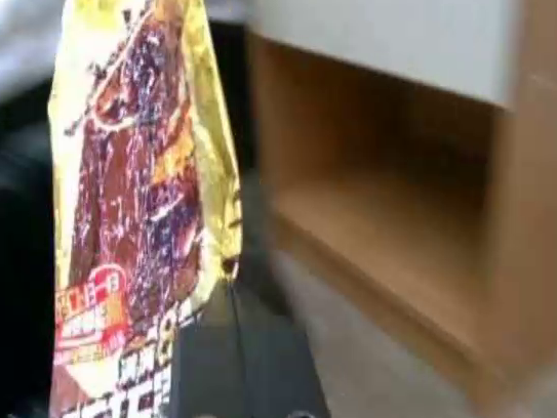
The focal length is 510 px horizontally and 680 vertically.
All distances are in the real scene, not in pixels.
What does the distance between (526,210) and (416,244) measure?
0.25 metres

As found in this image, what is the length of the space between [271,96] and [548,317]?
0.39 meters

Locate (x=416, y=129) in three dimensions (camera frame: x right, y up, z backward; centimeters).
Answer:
(23.3, 10.2, -93.7)

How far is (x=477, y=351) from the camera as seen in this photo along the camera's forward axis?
1.925ft

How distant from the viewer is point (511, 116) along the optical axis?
451 millimetres

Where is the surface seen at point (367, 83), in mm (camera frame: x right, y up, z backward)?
(135, 148, -845)

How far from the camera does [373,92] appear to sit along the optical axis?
854 mm

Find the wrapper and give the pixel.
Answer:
(144,166)

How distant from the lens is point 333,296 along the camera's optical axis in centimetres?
77.4

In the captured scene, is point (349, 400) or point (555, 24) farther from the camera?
point (349, 400)

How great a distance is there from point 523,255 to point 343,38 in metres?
0.26

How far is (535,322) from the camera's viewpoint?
553 millimetres

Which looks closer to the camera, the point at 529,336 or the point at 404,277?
the point at 529,336

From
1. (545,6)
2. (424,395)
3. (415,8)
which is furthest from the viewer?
(424,395)

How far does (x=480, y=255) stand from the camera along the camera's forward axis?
70.0 centimetres

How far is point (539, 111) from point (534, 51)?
0.04 metres

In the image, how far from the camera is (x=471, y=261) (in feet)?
2.27

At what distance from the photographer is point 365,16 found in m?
0.57
